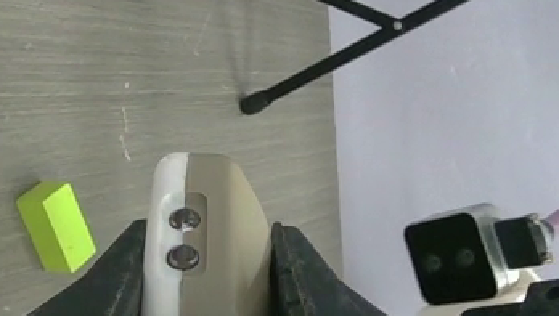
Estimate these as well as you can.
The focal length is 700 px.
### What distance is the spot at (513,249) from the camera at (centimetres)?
32.3cm

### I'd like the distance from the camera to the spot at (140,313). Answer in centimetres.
10.3cm

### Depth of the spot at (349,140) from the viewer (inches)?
33.3in

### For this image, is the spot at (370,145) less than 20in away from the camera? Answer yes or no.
No

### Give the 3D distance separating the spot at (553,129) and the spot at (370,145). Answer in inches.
7.8in

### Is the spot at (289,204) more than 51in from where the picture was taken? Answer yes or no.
No

